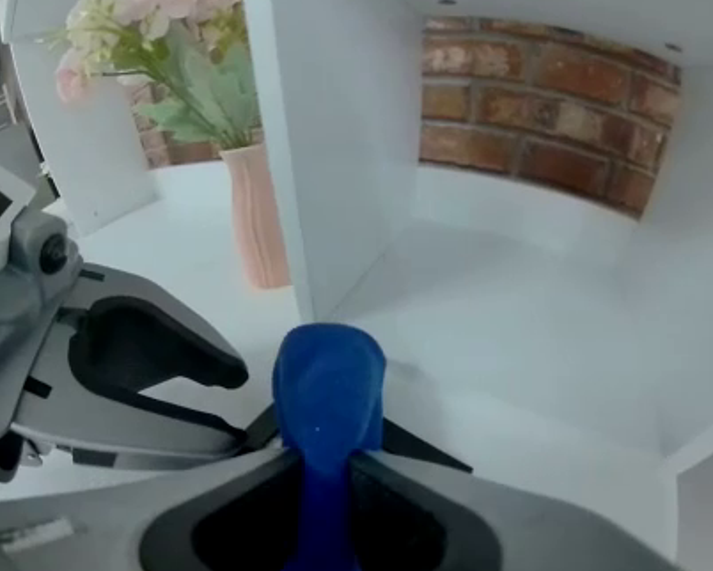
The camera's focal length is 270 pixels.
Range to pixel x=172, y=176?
roughly 55 cm
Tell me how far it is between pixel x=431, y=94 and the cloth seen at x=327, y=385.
roughly 39 cm
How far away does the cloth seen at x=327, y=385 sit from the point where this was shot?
roughly 11 cm
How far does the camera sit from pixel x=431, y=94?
roughly 33 cm
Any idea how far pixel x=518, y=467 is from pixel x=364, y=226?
roughly 20 cm
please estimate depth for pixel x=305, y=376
roughly 12 cm
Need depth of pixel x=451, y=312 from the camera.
roughly 21 cm
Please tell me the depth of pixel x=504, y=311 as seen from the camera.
roughly 21 cm
